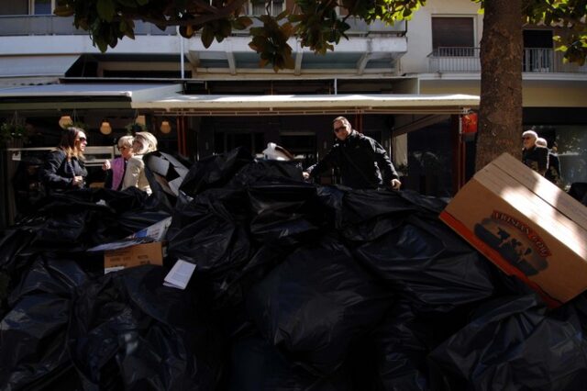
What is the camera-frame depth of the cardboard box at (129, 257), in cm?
214.5
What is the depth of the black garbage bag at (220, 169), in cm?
227.0
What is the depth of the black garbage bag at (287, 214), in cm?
192.6
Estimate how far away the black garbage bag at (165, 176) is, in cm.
266.6
